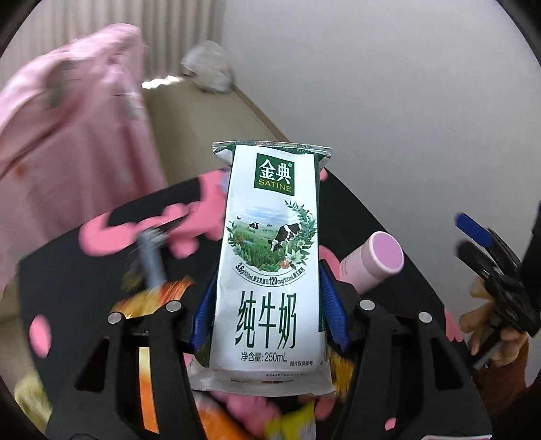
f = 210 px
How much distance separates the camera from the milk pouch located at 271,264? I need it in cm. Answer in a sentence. In this image, the depth of the milk pouch located at 271,264 is roughly 9.5 centimeters.
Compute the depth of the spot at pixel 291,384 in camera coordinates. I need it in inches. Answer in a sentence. Relative to the camera, the spot at pixel 291,384 sits at a depth of 3.0 inches.
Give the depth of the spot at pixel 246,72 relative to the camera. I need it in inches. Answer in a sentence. The range from the camera to the spot at pixel 246,72 is 46.6 inches.
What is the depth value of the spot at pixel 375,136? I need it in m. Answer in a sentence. From where the picture was taken, the spot at pixel 375,136 is about 0.619 meters away.
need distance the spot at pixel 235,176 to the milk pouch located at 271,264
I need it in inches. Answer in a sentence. The estimated distance from the milk pouch located at 271,264 to the spot at pixel 235,176 is 2.1 inches.
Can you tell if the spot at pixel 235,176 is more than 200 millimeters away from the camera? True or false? False.
